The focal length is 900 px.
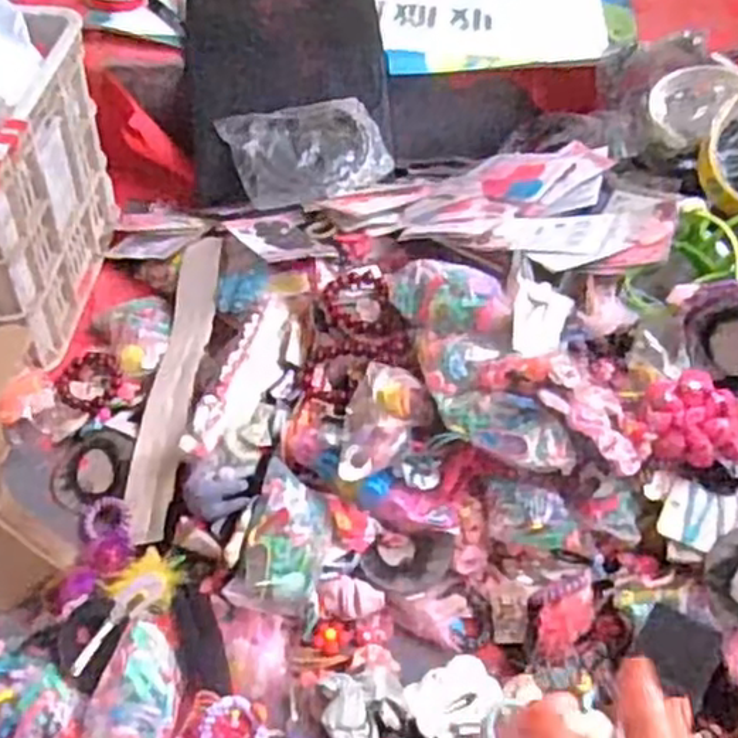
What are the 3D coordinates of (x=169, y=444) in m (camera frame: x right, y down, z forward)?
(-0.216, 0.081, 0.969)

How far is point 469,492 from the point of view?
0.90 metres

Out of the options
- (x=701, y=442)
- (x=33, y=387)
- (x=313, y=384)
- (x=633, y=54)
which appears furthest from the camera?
(x=633, y=54)

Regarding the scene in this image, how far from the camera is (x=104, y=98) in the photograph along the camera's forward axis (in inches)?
48.91

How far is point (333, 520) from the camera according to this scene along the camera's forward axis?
88.9 centimetres

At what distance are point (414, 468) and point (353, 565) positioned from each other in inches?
4.43

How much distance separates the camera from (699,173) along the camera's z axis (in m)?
1.03

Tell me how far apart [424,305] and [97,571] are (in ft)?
1.36

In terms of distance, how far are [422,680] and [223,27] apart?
0.94 meters

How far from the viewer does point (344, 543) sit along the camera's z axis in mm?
895

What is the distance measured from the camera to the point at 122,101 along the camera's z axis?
49.06 inches

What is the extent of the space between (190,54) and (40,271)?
0.42m

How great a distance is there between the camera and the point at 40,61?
1.00 metres

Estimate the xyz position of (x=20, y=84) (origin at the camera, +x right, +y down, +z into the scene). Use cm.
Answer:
(-38.7, -31.6, 97.5)

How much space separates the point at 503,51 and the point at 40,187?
667 millimetres

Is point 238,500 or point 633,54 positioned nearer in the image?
point 238,500

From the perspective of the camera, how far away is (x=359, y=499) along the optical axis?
90.2cm

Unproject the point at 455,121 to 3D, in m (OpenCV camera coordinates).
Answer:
(0.126, -0.361, 1.297)

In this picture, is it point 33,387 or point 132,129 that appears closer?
point 33,387

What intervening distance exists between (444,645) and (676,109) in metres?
0.73

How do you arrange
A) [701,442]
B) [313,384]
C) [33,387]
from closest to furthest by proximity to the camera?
1. [701,442]
2. [313,384]
3. [33,387]

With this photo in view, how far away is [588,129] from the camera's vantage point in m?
1.20
